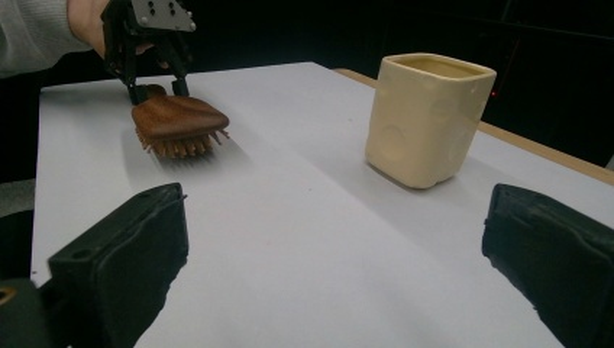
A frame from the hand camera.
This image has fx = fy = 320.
Need to know the nearer one: the brush seen at column 178, row 118 or the point at column 300, row 100.
Answer:
brush seen at column 178, row 118
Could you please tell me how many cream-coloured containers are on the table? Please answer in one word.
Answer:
One
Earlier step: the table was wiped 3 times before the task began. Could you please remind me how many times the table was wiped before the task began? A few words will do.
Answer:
3 times
How far away from the viewer does the point at column 184, row 160 sit? Use inches. No need to be exact.
Answer:
13
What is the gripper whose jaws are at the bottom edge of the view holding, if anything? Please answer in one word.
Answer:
Nothing
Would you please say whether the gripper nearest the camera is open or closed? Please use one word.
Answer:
Open
From the camera's point of view, is the point at column 593, row 225 more than 1 in away?
Answer:
Yes
Estimate how far from the lens the point at column 325, row 226 is. Use inches. No need to be exact.
Answer:
10
